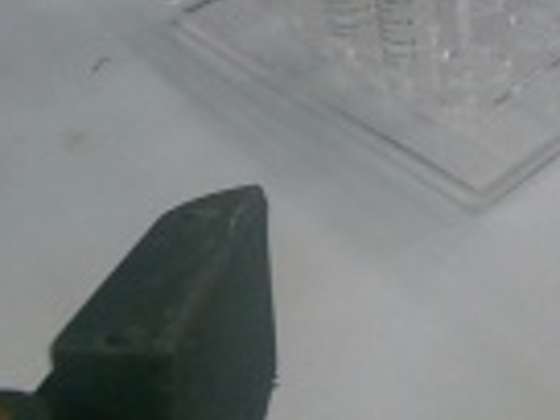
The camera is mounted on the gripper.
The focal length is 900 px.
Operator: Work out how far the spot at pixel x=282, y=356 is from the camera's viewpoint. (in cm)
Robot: Around 21.5 centimeters.
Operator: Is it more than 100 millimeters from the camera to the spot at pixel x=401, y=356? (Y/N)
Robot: Y.
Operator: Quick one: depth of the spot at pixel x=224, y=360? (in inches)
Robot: 3.5 inches from the camera.
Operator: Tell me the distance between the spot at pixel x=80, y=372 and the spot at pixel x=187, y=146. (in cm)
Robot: approx 20.8 centimeters
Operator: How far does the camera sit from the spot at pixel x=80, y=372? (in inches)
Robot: The camera is 3.0 inches from the spot at pixel x=80, y=372.
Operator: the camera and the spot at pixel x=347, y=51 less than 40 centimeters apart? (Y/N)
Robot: Y.
